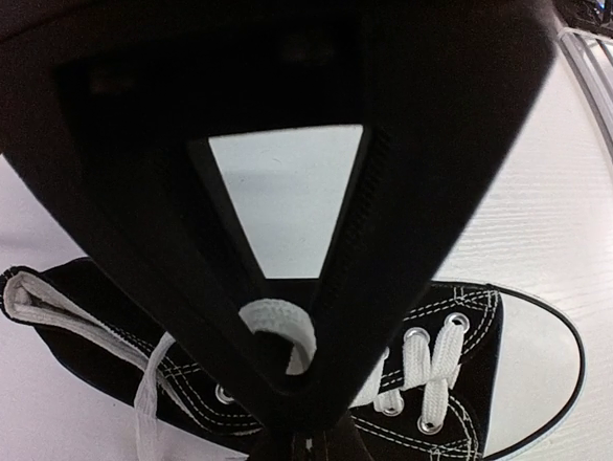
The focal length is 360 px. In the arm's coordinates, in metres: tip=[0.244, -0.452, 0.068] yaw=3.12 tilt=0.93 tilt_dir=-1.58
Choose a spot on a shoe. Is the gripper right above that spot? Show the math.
Shoe: at (500, 392)
Where the gripper would land: (318, 380)
Gap right in the picture ≈ 0.069 m
Gap up in the picture ≈ -0.011 m
Picture right, in the arm's axes = (cos(yaw), sin(yaw)) = (cos(3.12), sin(3.12)) = (-1.000, 0.022)
Picture up, in the arm's axes = (-sin(yaw), cos(yaw)) = (-0.022, -1.000)
Move = gap right · picture right + gap up · picture up = 0.069 · (-1.000, 0.022) + (-0.011) · (-0.022, -1.000) = (-0.069, 0.013) m
New position = tip + move = (0.244, -0.452) + (-0.069, 0.013) = (0.175, -0.439) m
Length of the move = √((-0.069)² + 0.013²) = 0.070 m
Lined up (within 0.02 m)? 0.070 ≥ 0.02, so no
